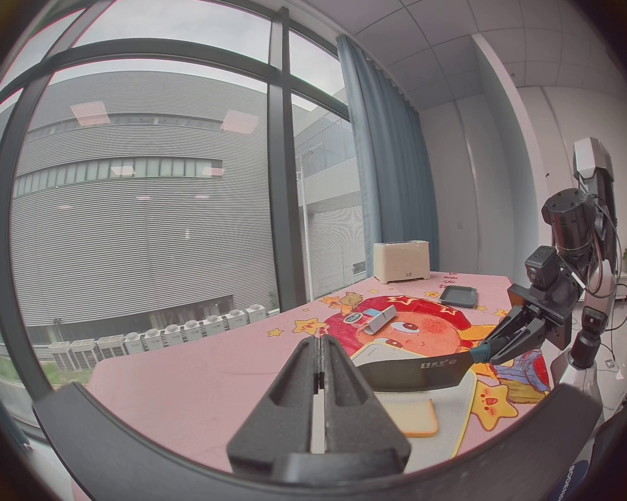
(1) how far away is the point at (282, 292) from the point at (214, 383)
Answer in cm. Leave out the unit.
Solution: 70.8
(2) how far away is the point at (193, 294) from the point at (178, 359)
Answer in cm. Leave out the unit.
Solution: 50.4
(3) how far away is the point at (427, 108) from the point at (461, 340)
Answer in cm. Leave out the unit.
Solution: 351.3
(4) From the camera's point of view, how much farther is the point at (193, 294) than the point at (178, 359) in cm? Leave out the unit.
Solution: 42.7
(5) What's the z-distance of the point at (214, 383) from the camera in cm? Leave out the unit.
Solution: 21.8
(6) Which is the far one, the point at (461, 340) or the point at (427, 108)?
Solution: point at (427, 108)
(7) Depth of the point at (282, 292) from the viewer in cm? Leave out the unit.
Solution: 92.6
